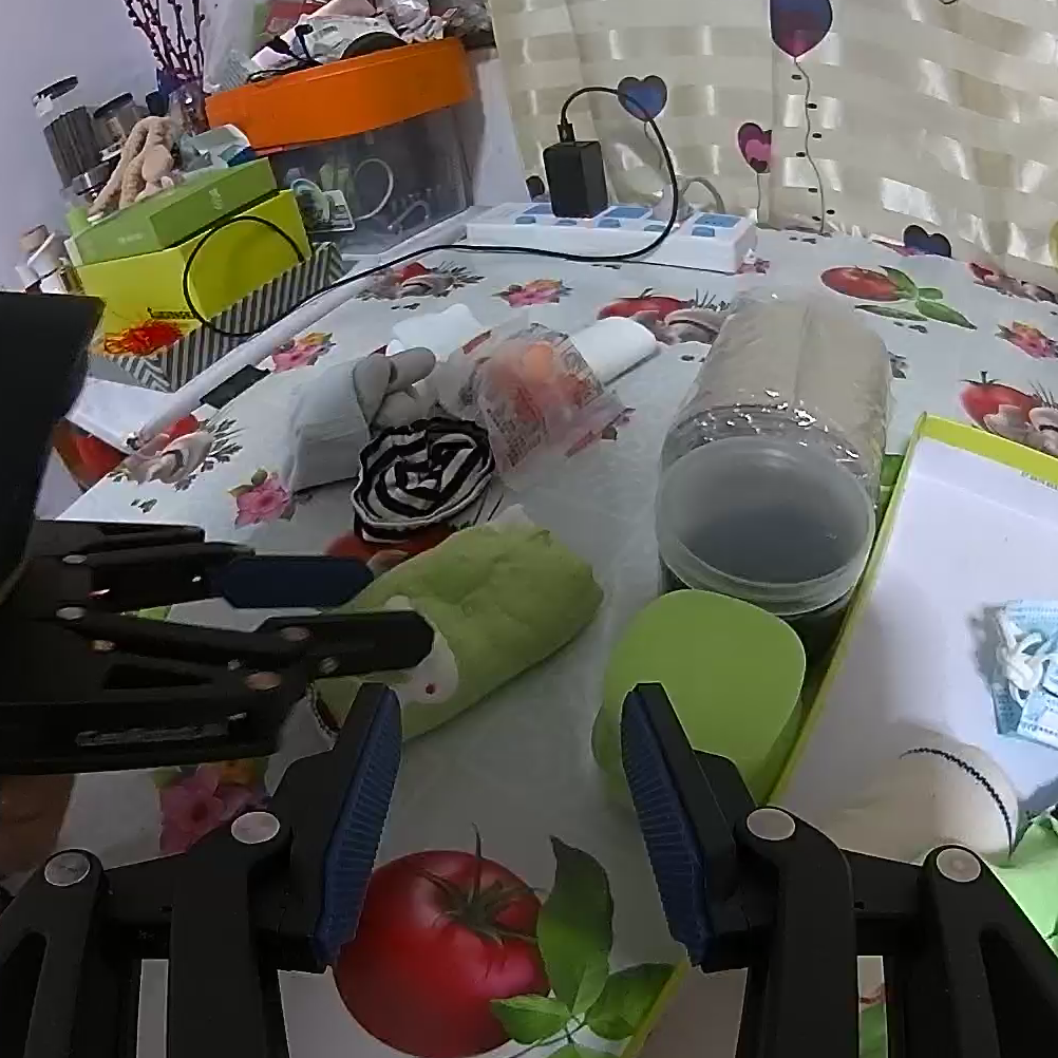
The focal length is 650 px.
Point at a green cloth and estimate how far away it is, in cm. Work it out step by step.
Location: (506, 594)
Endpoints: (436, 546), (511, 677)
Apparent size = sqrt((511 - 436)^2 + (677 - 546)^2) = 151 px
Actual size: about 5.2 cm
Depth = focal length * actual size / apparent size = 650 * 5.2 / 151 = 22.4 cm
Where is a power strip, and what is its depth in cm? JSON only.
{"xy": [717, 242], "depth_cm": 43.9}
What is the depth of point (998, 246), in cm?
39.4
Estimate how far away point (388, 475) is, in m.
0.29
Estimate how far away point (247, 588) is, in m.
0.21
